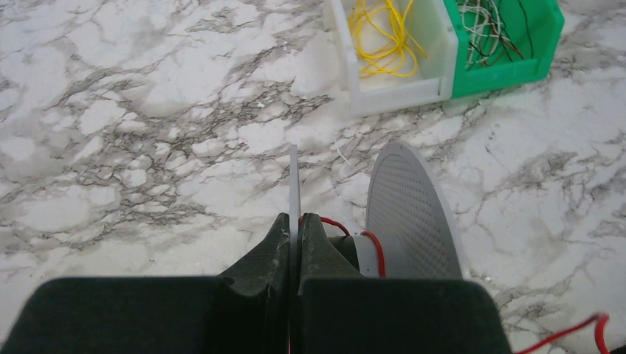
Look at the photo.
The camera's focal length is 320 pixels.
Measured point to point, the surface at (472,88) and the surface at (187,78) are 35 cm apart.
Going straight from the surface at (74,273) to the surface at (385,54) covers 45 cm.
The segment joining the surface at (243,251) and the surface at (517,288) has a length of 31 cm.
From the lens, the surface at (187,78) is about 41 cm away.
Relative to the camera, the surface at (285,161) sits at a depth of 39 cm.
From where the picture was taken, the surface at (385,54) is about 41 cm away.
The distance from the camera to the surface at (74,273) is 35 cm.
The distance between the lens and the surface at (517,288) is 35 cm.
